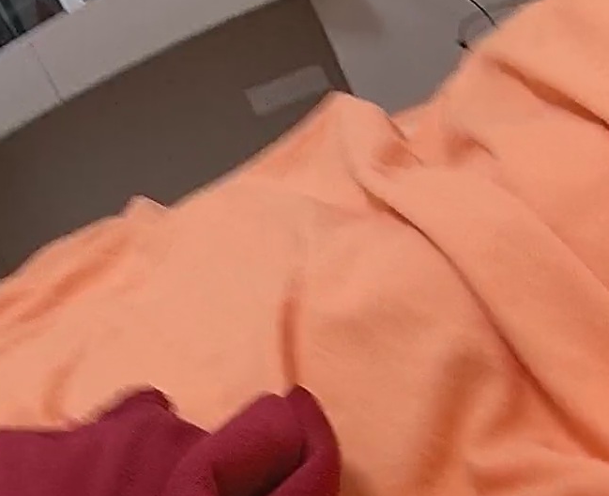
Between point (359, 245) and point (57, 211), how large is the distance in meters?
2.276

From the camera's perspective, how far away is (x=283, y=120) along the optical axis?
2317mm

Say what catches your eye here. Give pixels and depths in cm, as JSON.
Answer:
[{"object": "bedspread", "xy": [571, 333], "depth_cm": 22.5}]

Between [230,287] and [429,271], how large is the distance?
0.145 meters

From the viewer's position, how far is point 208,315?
0.366 meters

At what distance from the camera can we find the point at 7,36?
2429mm

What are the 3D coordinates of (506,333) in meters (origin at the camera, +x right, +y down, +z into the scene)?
(0.070, 0.027, 0.234)

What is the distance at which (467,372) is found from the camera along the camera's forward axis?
23.9 cm

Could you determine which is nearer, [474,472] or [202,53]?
[474,472]

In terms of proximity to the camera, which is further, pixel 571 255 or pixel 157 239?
pixel 157 239

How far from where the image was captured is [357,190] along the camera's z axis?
437 millimetres

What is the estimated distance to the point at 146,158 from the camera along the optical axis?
7.711 feet

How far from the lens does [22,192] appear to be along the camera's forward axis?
2367 millimetres

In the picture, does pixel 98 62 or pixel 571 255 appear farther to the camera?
pixel 98 62

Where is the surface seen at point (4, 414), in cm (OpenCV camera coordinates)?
(-17.7, 9.4, 37.2)

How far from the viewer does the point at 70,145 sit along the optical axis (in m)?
2.324

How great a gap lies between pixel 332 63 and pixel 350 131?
73.65 inches

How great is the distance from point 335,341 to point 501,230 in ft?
0.262
